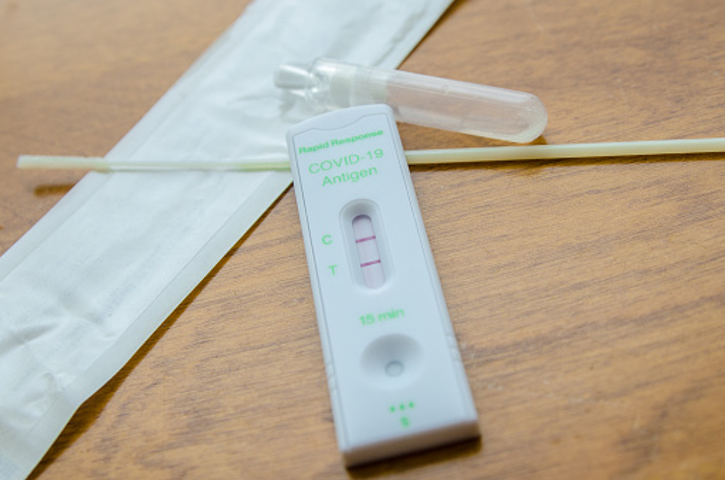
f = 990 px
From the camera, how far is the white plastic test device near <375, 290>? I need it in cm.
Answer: Looking through the camera, the white plastic test device near <375, 290> is about 17.0 cm away.
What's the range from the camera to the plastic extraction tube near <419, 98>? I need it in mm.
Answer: The range from the camera to the plastic extraction tube near <419, 98> is 195 mm.
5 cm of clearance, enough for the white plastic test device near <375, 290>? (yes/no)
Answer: Yes
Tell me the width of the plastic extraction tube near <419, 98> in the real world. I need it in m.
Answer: The plastic extraction tube near <419, 98> is roughly 0.010 m across.
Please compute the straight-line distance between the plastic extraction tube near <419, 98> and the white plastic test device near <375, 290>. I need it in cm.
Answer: The distance from the plastic extraction tube near <419, 98> to the white plastic test device near <375, 290> is 4.5 cm.
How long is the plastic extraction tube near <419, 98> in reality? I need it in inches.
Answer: The span of the plastic extraction tube near <419, 98> along its longest direction is 2.1 in.
